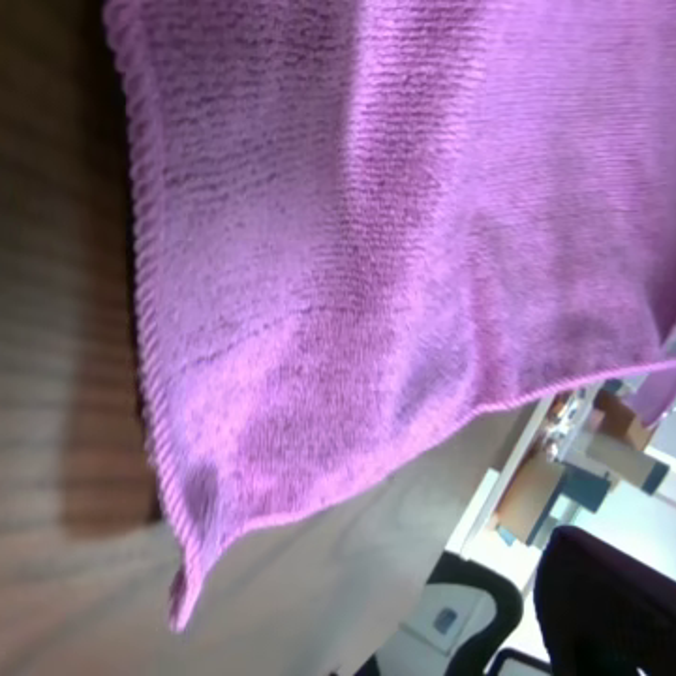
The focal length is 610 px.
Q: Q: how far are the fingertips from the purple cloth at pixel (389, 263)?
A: 9.3 centimetres
